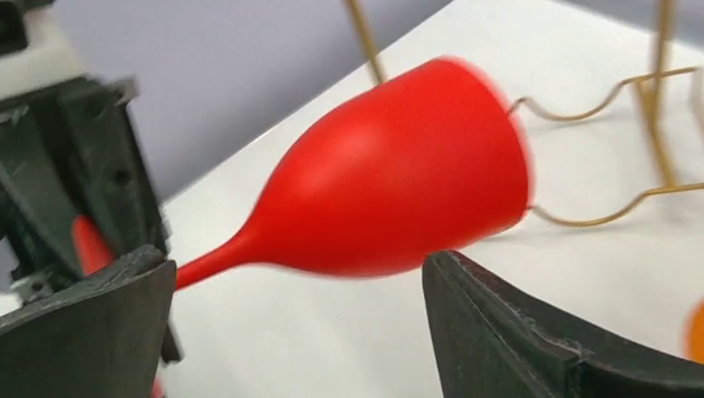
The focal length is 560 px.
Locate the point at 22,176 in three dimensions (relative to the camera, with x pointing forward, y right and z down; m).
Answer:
(0.214, -0.133, -0.009)

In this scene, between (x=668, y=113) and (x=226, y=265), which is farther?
(x=668, y=113)

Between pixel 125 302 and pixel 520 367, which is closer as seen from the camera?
pixel 520 367

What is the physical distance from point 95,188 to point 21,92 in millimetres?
53

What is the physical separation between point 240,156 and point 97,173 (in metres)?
0.574

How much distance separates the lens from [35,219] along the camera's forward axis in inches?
8.44

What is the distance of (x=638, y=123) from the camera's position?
2.007ft

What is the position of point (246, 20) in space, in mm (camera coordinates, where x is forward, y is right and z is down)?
(762, -147, -248)

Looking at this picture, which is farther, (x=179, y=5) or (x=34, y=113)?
(x=179, y=5)

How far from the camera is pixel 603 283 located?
1.683 ft

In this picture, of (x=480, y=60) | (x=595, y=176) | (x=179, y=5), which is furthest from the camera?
(x=480, y=60)

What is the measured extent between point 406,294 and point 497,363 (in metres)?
0.478

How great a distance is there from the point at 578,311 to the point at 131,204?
0.408m

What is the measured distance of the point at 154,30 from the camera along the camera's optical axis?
0.701 meters

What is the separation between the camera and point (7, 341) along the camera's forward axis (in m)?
0.078

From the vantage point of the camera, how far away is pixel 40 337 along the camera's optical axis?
8.1cm

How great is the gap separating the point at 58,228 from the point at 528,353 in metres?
0.197

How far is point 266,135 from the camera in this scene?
2.646 feet

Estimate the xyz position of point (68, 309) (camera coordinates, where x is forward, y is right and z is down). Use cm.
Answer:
(9.2, -4.9, 1.9)

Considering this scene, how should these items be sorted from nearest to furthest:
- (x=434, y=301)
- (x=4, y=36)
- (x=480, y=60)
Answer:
1. (x=434, y=301)
2. (x=4, y=36)
3. (x=480, y=60)

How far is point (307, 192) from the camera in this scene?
8.36 inches

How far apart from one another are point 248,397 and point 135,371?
46.5 cm

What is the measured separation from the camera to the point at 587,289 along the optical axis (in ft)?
1.686
